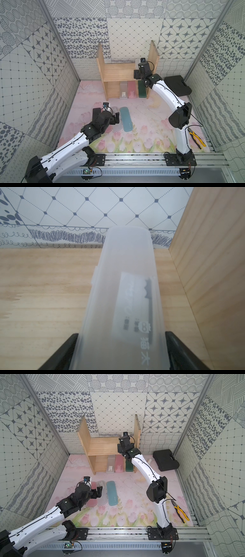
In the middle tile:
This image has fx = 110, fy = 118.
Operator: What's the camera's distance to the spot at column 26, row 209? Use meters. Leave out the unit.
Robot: 0.23
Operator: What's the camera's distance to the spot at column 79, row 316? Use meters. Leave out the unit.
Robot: 0.12
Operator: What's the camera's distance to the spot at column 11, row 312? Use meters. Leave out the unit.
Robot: 0.12
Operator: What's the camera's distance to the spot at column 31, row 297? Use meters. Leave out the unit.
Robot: 0.13
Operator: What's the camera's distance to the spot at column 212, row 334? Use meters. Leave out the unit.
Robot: 0.10
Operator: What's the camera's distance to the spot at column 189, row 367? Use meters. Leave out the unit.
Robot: 0.06
